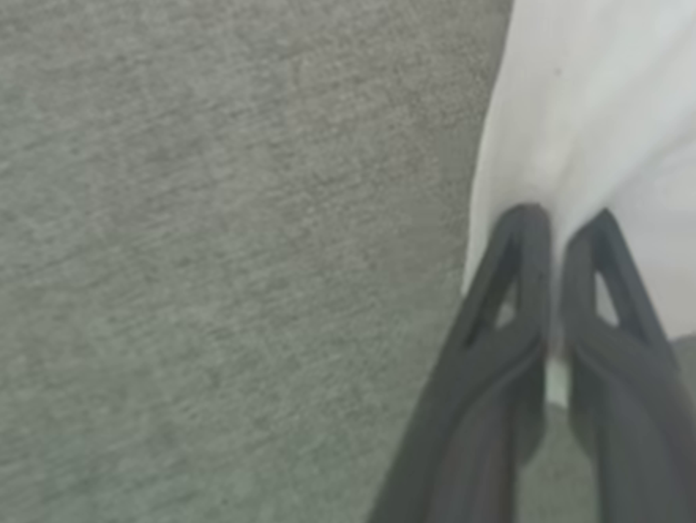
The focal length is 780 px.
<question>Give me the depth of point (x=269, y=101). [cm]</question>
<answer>12.6 centimeters</answer>
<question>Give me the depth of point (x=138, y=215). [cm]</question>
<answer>13.1 centimeters</answer>
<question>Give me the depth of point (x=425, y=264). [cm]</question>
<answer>12.2 centimeters</answer>
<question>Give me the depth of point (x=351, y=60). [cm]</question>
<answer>12.4 centimeters</answer>
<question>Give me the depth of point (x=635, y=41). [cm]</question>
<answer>11.2 centimeters</answer>
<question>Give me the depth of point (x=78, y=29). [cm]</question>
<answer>13.2 centimeters</answer>
